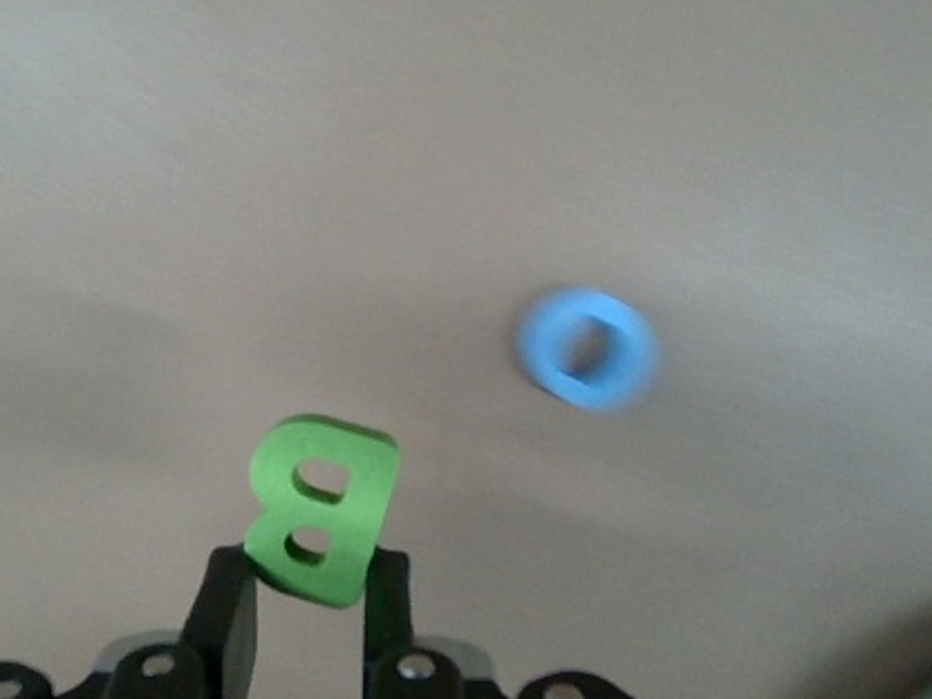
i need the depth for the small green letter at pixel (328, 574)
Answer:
154 millimetres
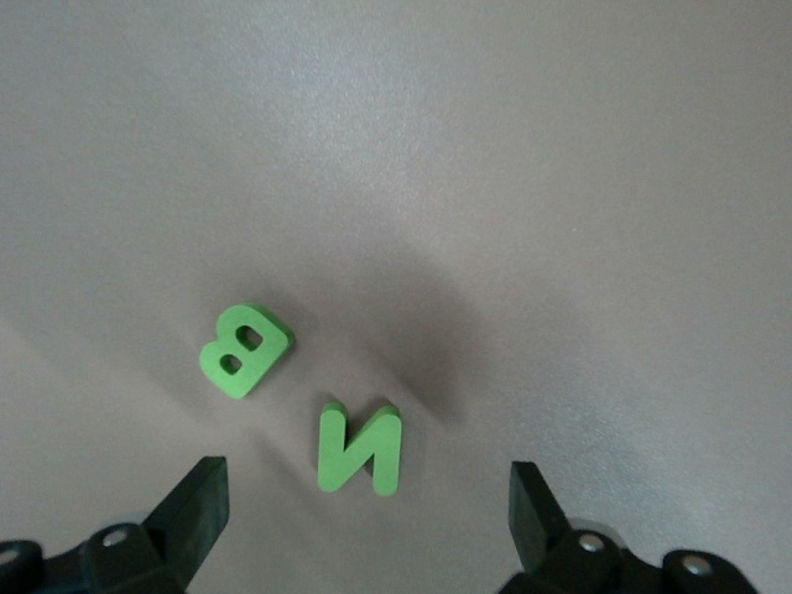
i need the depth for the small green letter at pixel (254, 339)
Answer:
179 millimetres
